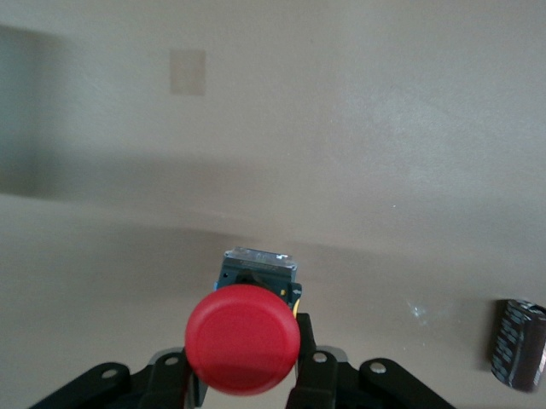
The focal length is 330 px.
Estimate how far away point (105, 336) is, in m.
0.250
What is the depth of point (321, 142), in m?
0.232
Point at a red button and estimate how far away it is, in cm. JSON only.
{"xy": [241, 330], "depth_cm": 10.8}
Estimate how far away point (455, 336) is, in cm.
26.1
